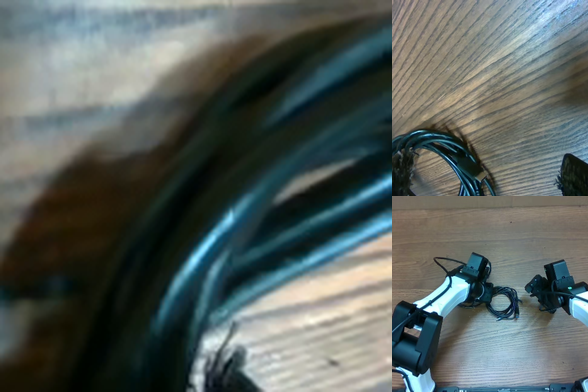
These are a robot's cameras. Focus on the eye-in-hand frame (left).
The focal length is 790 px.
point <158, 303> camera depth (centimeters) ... 10
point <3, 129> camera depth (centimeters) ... 10
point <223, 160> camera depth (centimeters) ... 10
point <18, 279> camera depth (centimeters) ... 11
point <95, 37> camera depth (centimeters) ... 10
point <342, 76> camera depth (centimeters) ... 11
